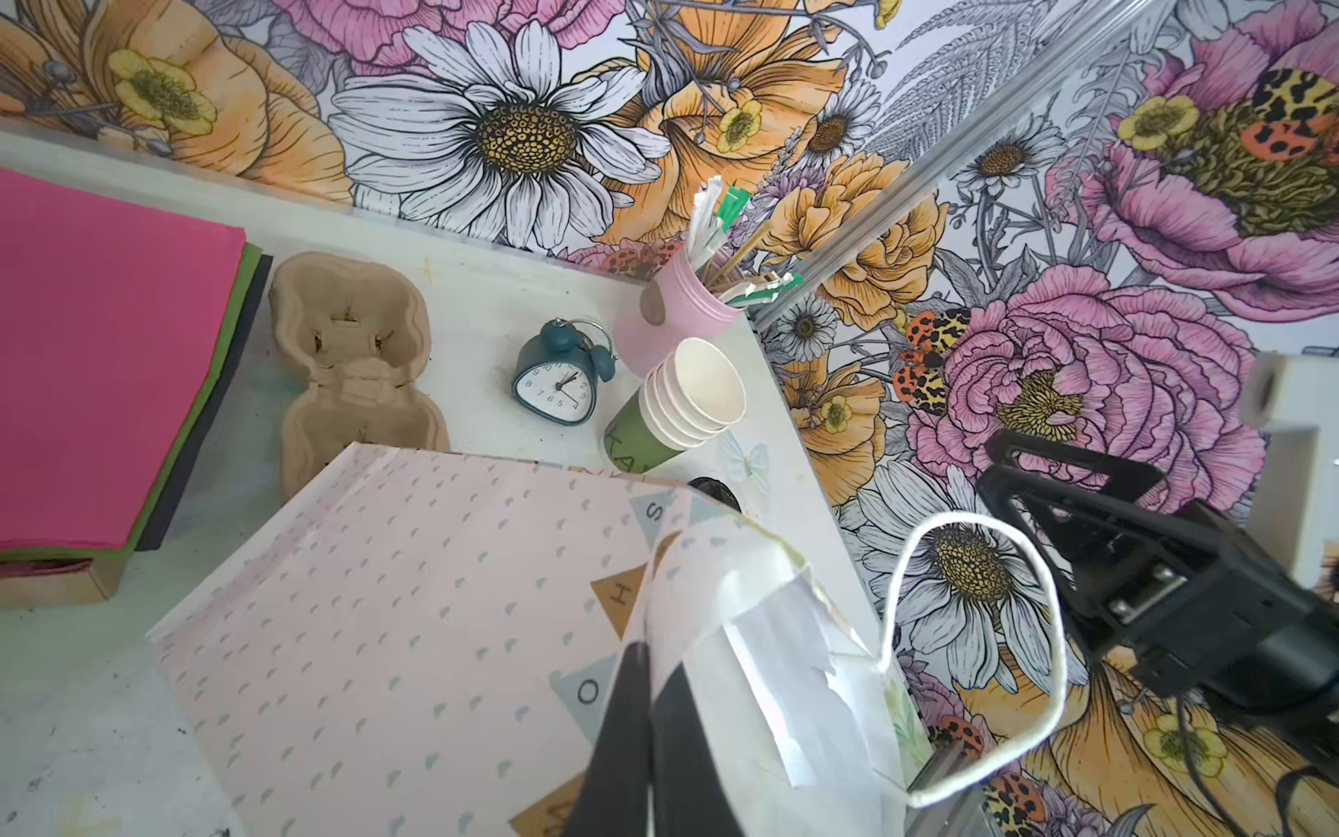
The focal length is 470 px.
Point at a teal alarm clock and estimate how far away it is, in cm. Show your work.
Position in the image: (560, 364)
Edges: (524, 345), (597, 384)
Span in the image = √((597 - 524)² + (384 - 345)²) = 83 px
Physical span ≈ 8.1 cm
Distance from the camera = focal length × physical span / span in the image = 470 × 8.1 / 83 = 45.9 cm
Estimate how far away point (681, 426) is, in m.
0.436
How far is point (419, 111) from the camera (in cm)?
44.7
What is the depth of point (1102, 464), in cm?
27.0
